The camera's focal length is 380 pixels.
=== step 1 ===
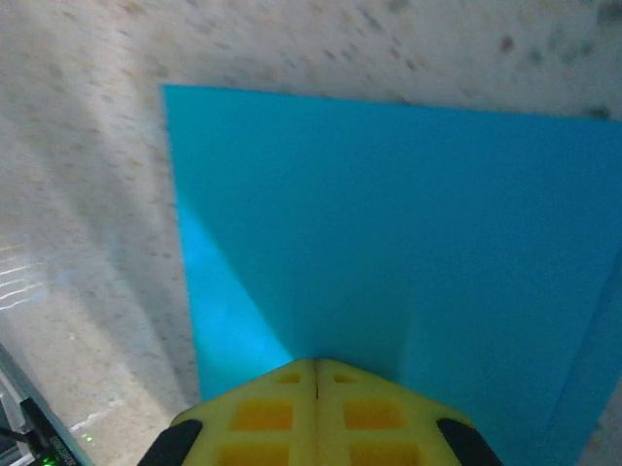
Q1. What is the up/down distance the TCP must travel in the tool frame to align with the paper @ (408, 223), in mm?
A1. Up by 44 millimetres.

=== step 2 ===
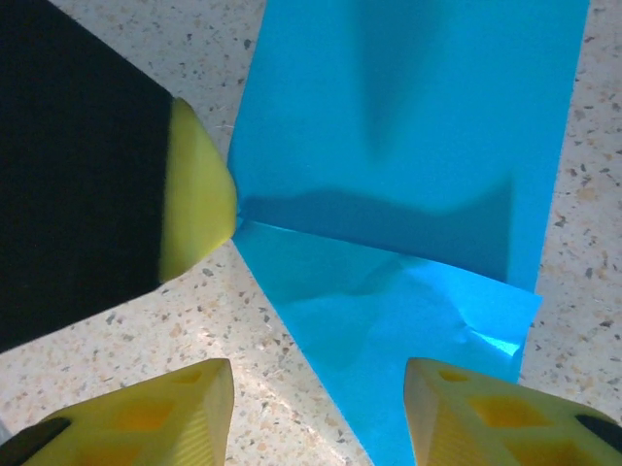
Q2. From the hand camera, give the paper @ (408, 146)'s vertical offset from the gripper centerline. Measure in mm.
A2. Up by 42 millimetres.

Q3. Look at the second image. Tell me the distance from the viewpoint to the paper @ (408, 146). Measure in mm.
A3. 131 millimetres.

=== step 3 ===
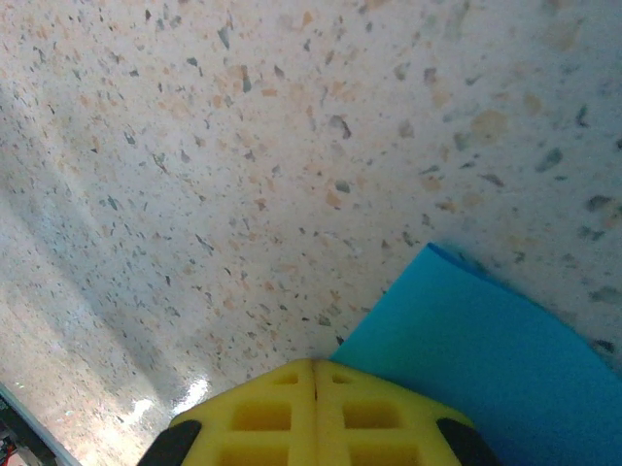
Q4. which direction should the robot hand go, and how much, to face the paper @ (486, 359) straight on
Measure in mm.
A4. Right by 28 millimetres and up by 25 millimetres.

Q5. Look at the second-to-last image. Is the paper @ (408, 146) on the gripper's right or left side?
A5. Right.

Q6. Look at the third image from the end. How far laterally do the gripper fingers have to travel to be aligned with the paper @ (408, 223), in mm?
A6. Right by 16 millimetres.

